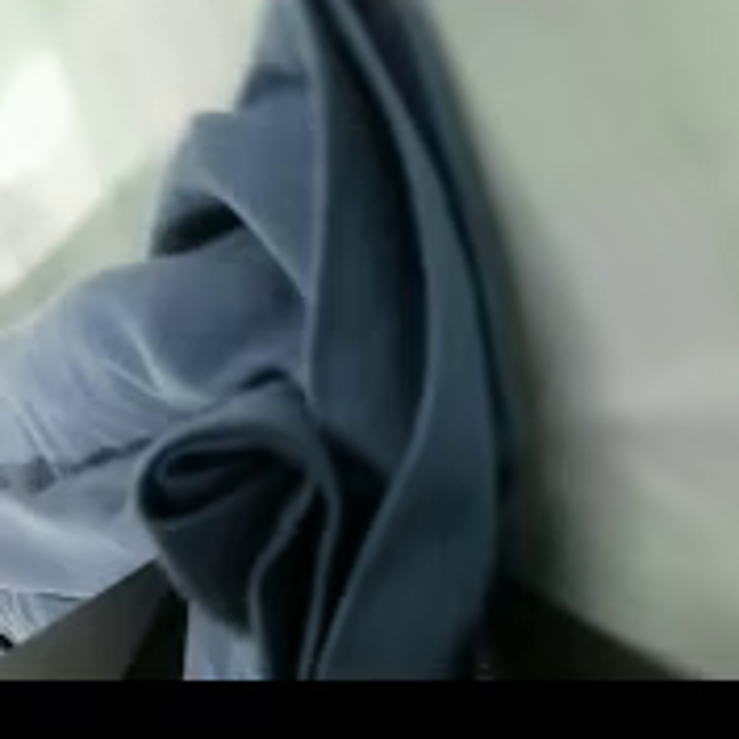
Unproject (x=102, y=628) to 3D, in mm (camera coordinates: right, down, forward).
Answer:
(-41, 40, 144)

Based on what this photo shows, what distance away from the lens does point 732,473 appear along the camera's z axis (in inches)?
5.11

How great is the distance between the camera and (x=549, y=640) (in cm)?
14.5

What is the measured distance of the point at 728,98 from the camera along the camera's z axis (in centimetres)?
11.1

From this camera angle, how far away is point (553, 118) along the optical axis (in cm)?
13.1

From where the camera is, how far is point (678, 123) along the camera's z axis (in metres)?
0.117

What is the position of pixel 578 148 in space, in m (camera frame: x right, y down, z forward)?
(0.027, -0.029, 0.129)

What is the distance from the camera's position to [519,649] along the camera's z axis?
14.6 cm

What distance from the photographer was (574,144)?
130 millimetres

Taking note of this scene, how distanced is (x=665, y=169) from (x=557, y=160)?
16 millimetres

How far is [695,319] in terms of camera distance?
0.125m

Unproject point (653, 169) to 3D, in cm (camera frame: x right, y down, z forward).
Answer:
(3.5, -2.5, 12.2)

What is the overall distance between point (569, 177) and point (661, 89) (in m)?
0.018

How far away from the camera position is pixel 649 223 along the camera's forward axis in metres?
0.125
